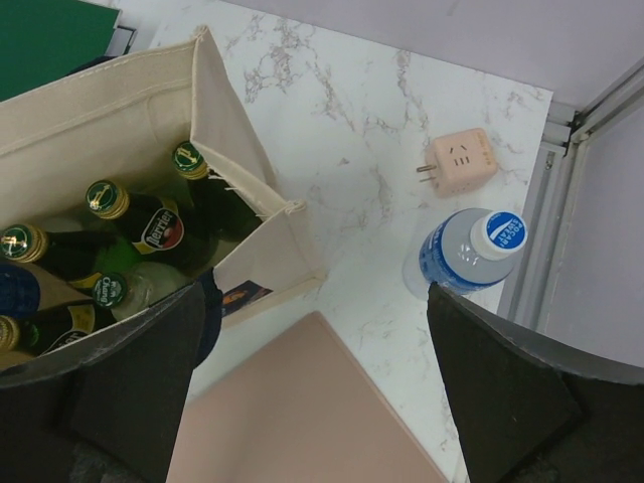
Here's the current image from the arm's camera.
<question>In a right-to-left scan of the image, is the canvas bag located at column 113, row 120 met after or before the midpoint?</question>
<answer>after</answer>
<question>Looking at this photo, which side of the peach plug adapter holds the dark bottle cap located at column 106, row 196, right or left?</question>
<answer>left</answer>
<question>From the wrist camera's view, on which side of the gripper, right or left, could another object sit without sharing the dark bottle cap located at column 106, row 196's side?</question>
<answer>right</answer>
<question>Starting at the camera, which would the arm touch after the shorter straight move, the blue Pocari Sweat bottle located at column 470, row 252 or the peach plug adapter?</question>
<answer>the blue Pocari Sweat bottle</answer>
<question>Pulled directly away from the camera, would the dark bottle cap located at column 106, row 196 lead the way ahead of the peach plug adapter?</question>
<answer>no</answer>
